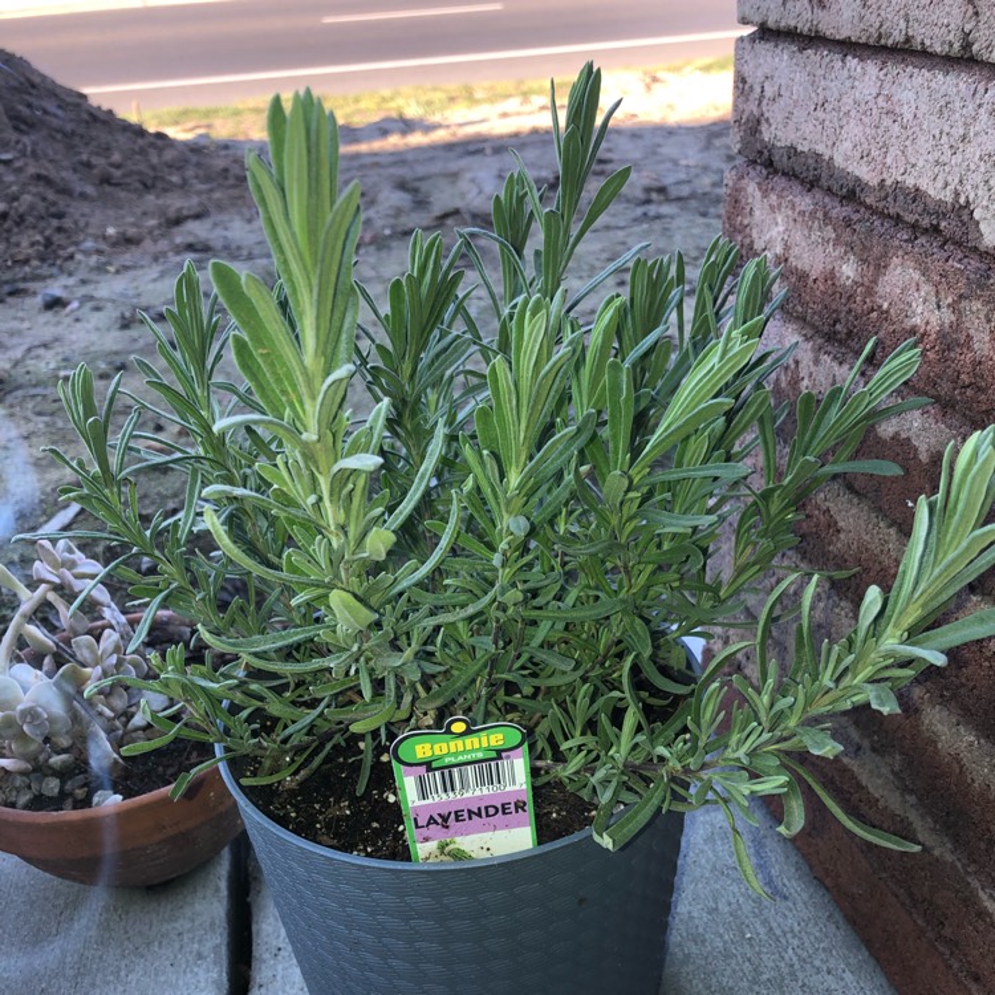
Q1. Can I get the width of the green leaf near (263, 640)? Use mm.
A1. 8 mm.

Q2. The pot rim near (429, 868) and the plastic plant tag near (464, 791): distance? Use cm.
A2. 4.0 cm.

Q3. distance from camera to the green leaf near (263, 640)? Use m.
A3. 0.653 m.

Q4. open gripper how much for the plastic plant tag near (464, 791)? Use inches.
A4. 2.7 in.

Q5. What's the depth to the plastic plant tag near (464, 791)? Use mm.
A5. 698 mm.

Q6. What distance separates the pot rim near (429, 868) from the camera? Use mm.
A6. 676 mm.

